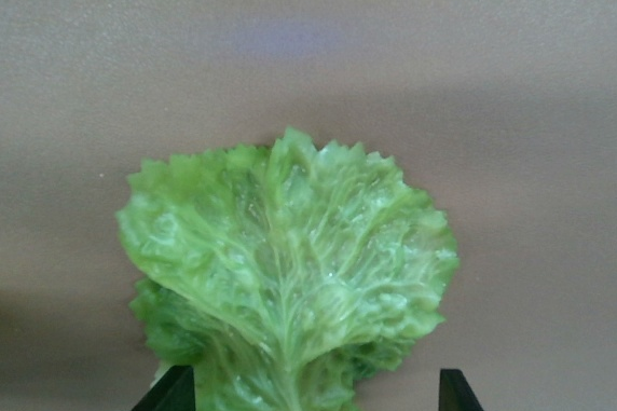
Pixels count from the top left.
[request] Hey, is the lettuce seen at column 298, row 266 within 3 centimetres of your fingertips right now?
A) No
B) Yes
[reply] A)
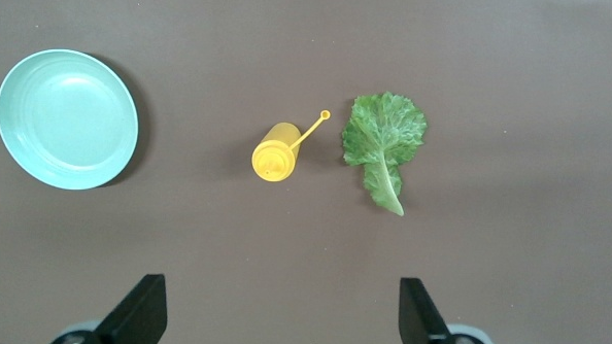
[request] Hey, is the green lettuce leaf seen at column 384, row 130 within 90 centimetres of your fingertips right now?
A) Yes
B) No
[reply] A)
